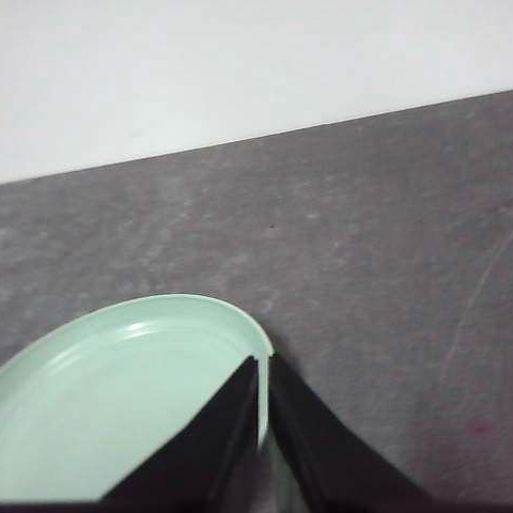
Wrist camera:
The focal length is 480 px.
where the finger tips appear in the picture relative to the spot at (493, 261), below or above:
below
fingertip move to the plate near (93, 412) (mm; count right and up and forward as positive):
(-106, -131, 145)
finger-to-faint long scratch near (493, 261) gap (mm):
280
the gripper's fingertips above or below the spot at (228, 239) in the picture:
below
